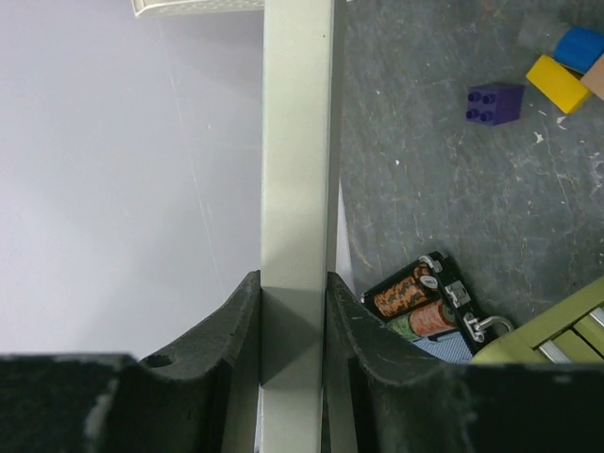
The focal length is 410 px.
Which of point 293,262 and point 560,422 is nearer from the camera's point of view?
point 560,422

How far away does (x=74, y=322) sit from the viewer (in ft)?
1.906

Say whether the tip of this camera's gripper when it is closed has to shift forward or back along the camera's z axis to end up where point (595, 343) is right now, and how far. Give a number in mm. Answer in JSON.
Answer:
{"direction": "forward", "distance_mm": 152}

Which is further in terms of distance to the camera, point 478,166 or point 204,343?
point 478,166

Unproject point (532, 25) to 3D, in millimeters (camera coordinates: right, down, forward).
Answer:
(189, -165, 333)

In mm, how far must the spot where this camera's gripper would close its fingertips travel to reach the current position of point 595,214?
332

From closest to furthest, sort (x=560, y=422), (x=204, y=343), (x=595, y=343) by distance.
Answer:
(x=560, y=422) → (x=204, y=343) → (x=595, y=343)

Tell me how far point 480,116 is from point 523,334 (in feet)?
0.662

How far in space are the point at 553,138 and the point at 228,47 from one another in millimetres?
451

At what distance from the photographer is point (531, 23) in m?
0.333

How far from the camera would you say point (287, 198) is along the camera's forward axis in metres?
0.115

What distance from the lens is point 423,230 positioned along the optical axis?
0.554 meters

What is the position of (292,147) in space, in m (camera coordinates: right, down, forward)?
(-0.003, -0.022, 0.113)

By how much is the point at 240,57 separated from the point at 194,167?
18.0 cm

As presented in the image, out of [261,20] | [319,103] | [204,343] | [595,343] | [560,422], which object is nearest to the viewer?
[560,422]

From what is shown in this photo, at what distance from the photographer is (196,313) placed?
668 millimetres

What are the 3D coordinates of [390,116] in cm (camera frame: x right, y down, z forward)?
(11.8, -14.8, 54.8)

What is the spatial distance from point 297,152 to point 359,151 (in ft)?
1.751

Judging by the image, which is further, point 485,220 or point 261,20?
point 261,20

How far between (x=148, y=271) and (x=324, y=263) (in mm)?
557

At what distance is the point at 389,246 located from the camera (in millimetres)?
631

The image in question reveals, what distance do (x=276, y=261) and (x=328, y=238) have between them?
17mm

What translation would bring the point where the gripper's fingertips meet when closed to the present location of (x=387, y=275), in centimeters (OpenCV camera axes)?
(14.1, 5.9, 51.1)

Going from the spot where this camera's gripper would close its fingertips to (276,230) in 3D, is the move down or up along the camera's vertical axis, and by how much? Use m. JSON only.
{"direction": "up", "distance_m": 0.018}

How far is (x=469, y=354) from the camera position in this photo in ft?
1.661

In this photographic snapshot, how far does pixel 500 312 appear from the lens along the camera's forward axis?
0.479 m

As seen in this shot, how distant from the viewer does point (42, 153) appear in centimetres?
52.2
